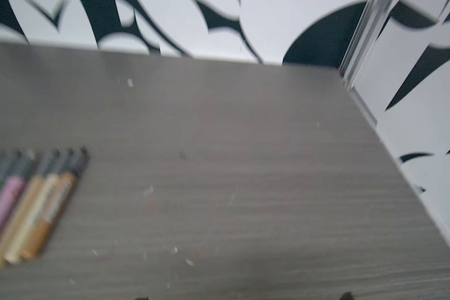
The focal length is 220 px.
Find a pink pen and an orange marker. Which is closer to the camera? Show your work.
Pink pen: at (6, 202), depth ~ 20.1 cm
Orange marker: at (69, 178), depth ~ 22.4 cm
Depths: 20.1 < 22.4
Answer: pink pen
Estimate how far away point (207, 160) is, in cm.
27.5
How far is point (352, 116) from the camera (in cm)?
37.6
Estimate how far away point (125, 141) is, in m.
0.276
